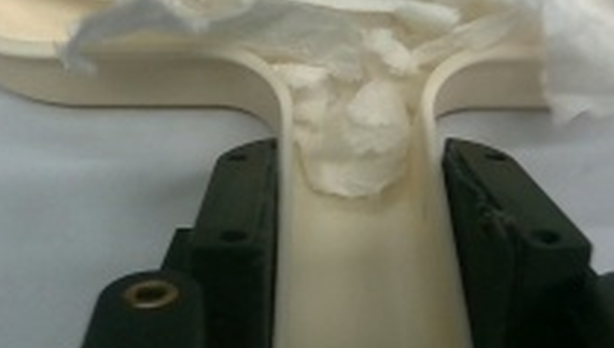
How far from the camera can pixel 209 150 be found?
113 millimetres

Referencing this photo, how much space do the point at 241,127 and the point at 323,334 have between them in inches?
1.68

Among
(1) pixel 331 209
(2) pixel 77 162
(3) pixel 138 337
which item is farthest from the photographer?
(2) pixel 77 162

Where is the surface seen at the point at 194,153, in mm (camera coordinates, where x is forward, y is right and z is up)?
(114, -20, 4)

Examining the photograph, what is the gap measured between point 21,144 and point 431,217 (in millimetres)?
82

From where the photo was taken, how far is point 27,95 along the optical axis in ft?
0.421

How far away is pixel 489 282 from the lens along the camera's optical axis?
74mm

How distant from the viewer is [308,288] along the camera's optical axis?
0.309 feet

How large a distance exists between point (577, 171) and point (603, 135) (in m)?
0.011

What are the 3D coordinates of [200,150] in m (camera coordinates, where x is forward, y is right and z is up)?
(0.113, -0.019, 0.004)

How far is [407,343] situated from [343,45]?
0.049m

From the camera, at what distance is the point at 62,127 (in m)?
0.126

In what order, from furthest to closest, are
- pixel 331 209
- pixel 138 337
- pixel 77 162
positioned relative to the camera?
pixel 77 162 > pixel 331 209 > pixel 138 337

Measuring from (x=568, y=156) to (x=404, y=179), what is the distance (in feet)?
0.141

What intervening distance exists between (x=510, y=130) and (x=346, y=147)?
0.034 m

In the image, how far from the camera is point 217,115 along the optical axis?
0.117 m

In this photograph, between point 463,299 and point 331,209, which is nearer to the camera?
point 463,299

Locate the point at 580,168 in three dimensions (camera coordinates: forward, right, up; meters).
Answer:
(0.124, 0.053, 0.001)

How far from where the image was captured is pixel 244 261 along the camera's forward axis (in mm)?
71

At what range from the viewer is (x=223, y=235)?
74 mm

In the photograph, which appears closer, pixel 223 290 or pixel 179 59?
pixel 223 290

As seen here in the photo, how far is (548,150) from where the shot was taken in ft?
0.389

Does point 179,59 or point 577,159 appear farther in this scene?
point 577,159
